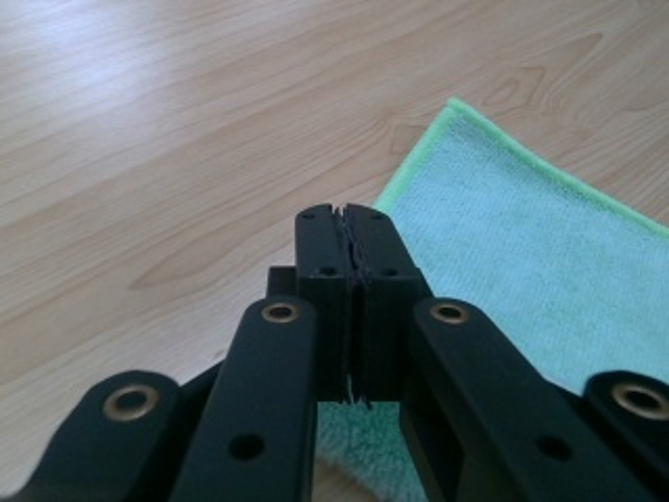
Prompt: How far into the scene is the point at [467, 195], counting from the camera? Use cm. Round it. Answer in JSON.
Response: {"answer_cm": 20}

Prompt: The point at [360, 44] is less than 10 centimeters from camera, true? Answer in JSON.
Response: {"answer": false}

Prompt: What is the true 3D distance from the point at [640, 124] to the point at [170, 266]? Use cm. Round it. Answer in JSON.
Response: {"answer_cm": 26}

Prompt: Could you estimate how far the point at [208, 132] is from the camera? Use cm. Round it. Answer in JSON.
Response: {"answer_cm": 20}

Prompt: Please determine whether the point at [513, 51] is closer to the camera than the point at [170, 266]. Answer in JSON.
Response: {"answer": false}

